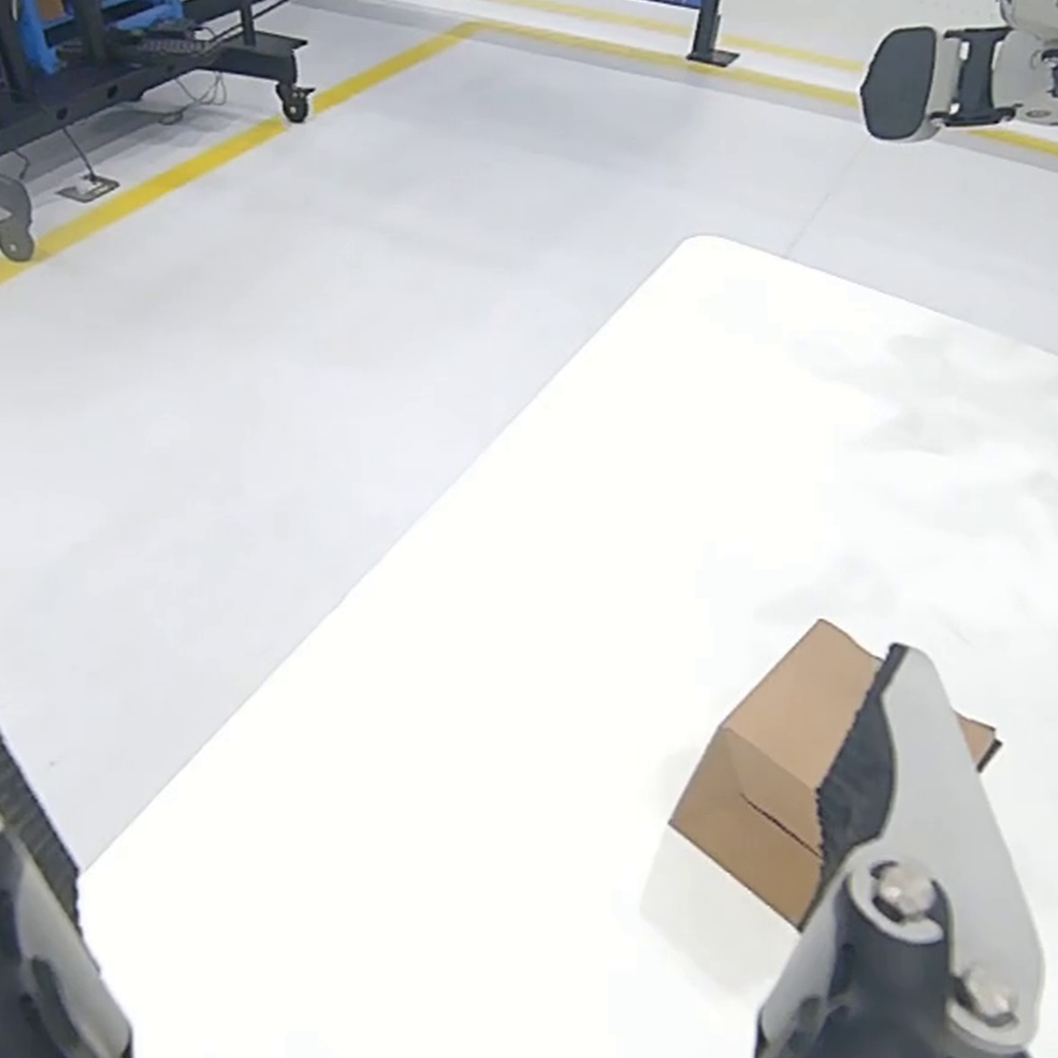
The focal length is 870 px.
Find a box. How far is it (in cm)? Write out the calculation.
Location: (746, 808)
Endpoints: (733, 874), (856, 643)
Size in the image = √((856 − 733)² + (874 − 643)²) = 262 px
True size ≈ 10.8 cm
Depth = focal length × true size ÷ size in the image = 870 × 10.8 ÷ 262 = 35.9 cm
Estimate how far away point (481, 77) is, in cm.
269.5
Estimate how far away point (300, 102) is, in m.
2.409
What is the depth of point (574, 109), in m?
2.534
